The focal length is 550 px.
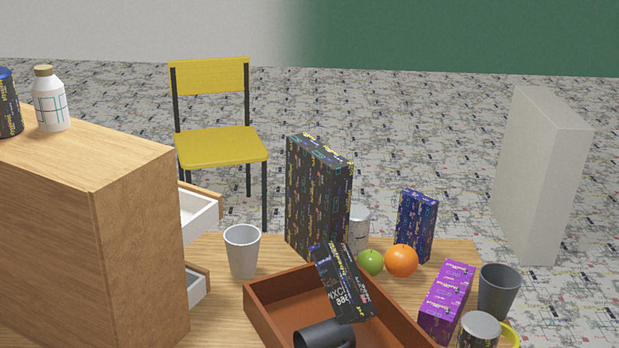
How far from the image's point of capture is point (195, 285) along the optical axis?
116.8 cm

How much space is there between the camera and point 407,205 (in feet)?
4.391

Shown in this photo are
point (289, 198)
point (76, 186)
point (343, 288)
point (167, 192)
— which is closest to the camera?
point (76, 186)

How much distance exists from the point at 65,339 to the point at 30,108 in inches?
17.55

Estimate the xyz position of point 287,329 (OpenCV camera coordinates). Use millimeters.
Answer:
(-45, 324, 1153)

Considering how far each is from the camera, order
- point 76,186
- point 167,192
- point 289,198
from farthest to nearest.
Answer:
point 289,198, point 167,192, point 76,186

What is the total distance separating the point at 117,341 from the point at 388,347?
0.522 meters

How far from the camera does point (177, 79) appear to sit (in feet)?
9.327

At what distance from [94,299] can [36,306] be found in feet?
0.627

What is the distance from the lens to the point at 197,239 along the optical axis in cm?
142.8

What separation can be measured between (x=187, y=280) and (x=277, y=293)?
0.655ft

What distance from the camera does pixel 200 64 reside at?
2.846 meters

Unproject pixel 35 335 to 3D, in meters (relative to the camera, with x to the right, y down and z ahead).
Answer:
(-0.536, 0.317, 1.084)

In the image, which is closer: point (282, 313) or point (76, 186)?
point (76, 186)

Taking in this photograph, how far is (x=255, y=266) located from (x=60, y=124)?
1.764ft

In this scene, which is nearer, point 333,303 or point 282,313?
point 333,303

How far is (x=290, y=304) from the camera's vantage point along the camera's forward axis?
122.0cm

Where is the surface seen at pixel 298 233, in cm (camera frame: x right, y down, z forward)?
(-2.6, 14.5, 135.9)

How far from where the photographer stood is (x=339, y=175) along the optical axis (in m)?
1.176

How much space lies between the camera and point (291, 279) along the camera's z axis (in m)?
1.220

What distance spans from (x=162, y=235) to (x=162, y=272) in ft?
0.252

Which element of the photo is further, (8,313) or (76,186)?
(8,313)

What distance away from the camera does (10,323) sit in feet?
3.659
